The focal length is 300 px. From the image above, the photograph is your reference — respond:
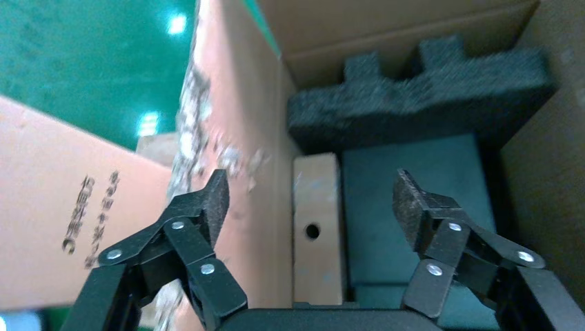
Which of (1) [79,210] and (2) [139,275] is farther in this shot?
(1) [79,210]

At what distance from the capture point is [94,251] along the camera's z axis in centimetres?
80.4

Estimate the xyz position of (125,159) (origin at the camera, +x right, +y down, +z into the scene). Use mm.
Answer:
(-516, -29, 917)

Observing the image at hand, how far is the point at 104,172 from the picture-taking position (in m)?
0.84

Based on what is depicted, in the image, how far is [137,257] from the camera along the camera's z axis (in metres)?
0.10

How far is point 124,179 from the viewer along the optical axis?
2.994 feet

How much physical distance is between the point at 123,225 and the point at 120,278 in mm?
944

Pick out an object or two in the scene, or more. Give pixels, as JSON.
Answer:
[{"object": "small oblong brown cardboard box", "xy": [316, 230]}]

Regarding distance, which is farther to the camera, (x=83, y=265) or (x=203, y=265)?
(x=83, y=265)

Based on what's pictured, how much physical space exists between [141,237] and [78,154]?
838 mm

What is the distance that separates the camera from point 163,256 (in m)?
0.10

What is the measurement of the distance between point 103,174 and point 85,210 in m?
0.11

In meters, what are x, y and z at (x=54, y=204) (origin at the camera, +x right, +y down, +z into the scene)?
(-0.570, 0.084, 0.708)

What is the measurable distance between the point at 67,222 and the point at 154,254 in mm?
823

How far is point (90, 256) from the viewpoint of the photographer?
0.79 meters

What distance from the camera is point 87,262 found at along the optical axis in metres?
0.78

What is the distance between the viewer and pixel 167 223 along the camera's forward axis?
4.43 inches
